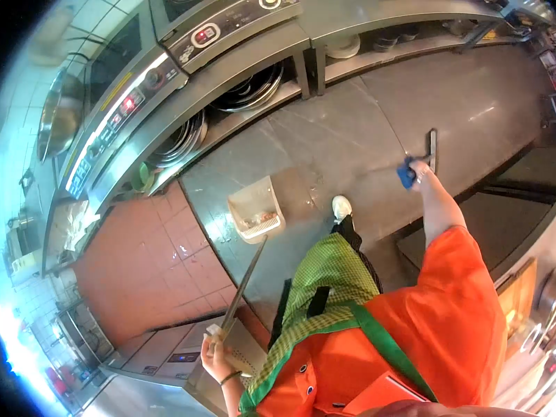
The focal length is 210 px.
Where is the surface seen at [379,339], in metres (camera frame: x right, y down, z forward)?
(0.102, 0.137, 0.173)

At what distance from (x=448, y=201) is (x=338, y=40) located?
86.3 cm

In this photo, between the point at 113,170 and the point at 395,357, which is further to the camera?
the point at 113,170

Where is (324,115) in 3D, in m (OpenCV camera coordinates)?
(0.248, -0.515, 1.081)

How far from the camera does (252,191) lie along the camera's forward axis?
1089 mm

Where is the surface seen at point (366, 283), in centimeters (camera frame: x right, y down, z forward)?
(23.7, 20.5, 51.8)

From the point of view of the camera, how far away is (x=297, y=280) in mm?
705

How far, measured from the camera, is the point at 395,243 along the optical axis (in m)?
0.968

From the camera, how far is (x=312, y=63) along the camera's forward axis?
2.274ft

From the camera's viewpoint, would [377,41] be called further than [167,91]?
Yes

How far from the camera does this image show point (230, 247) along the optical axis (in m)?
1.309

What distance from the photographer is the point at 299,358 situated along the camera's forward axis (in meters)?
0.221

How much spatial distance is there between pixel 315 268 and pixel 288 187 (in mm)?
596

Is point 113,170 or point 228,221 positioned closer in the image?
point 113,170

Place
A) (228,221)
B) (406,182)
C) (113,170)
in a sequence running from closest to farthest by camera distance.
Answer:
(406,182) → (113,170) → (228,221)

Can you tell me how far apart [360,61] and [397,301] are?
3.513 ft

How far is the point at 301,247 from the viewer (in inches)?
46.47

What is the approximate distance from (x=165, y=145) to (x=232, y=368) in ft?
2.973

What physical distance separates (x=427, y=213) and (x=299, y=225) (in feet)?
2.775

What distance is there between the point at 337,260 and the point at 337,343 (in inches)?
17.41

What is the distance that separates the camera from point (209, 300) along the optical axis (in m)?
1.382

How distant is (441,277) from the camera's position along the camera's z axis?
0.195 metres

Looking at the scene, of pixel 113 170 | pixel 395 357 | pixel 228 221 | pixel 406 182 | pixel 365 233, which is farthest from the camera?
pixel 228 221
